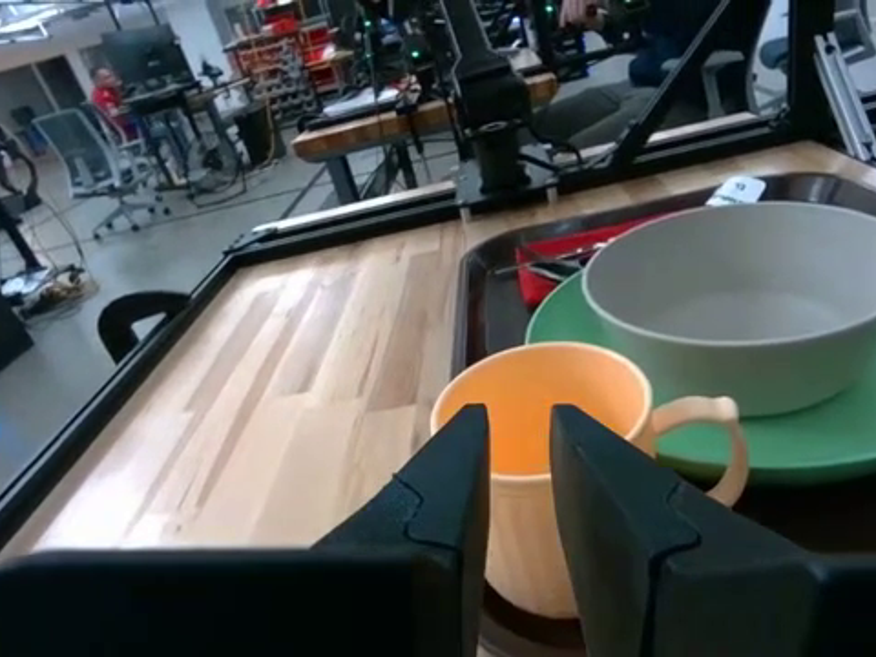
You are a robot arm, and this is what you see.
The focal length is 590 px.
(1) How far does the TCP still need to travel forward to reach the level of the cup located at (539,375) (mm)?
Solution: 143 millimeters from the fingertips.
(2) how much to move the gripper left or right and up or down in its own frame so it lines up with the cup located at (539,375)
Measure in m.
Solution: It's 0.019 meters to the right and 0.051 meters down in the gripper's frame.
